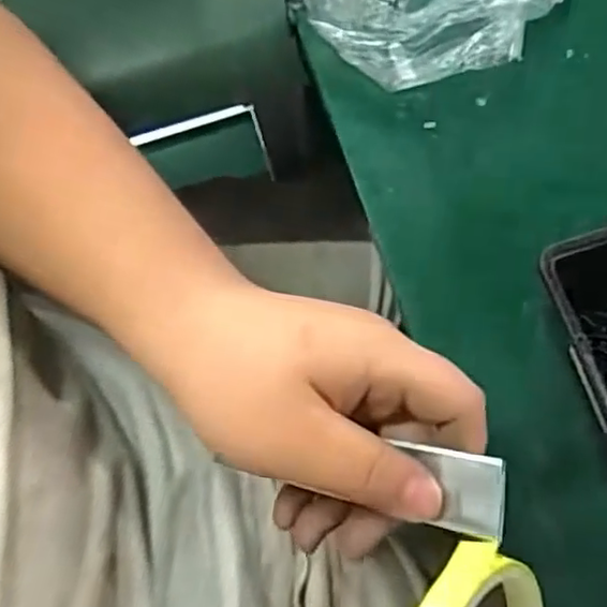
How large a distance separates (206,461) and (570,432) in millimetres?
178

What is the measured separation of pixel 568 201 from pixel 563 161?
2.5 cm

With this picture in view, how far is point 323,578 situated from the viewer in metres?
0.427

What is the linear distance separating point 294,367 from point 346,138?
168 millimetres

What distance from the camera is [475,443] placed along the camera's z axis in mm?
236

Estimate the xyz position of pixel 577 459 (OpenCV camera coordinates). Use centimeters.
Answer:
(12.8, 6.9, 31.0)

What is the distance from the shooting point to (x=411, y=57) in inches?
13.76

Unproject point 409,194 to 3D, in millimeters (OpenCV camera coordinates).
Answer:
(59, -62, 349)

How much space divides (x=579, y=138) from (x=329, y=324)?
205 millimetres

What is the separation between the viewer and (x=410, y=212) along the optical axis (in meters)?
0.346

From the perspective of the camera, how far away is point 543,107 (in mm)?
353

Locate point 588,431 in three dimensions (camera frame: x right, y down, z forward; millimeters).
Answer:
(134, 57, 311)

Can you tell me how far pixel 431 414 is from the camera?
23.9 centimetres

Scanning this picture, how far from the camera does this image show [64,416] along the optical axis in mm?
297

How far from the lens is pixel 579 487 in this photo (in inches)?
12.17

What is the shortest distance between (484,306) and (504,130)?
0.338 ft

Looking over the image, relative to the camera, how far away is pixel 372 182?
0.351 m
